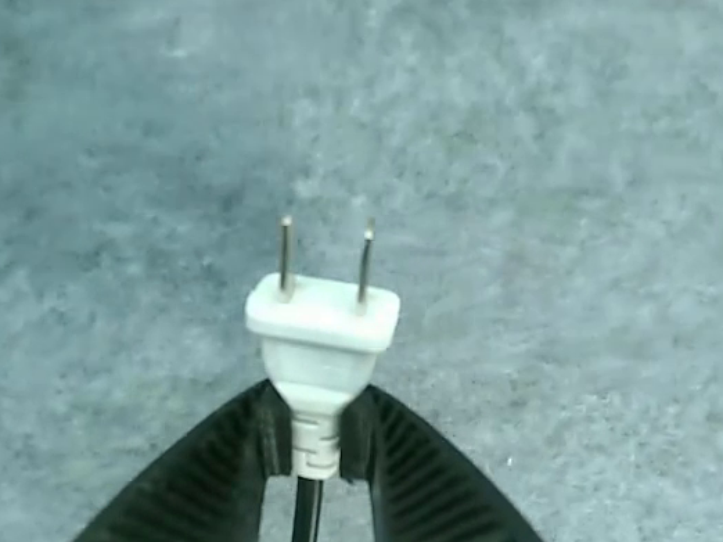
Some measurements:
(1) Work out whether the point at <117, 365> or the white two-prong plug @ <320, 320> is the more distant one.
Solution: The point at <117, 365>.
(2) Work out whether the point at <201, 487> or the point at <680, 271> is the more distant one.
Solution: The point at <680, 271>.
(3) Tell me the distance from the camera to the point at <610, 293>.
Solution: About 15.1 cm.
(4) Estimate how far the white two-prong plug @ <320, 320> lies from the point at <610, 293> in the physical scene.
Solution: About 8.3 cm.
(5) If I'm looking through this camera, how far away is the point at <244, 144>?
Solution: About 14.1 cm.
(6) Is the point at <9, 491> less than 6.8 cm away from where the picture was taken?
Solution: No.
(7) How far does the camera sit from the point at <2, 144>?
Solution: About 14.1 cm.
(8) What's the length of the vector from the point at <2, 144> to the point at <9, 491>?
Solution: About 8.8 cm.
